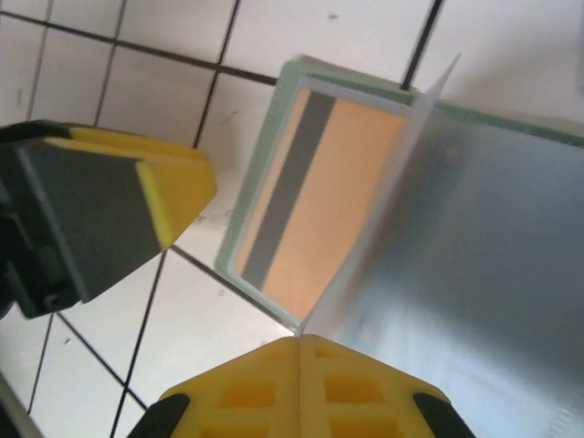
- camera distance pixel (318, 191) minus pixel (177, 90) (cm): -4.9
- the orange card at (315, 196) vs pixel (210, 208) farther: pixel (210, 208)
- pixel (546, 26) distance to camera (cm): 11.4
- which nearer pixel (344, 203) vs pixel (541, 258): pixel (541, 258)
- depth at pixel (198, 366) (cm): 19.3
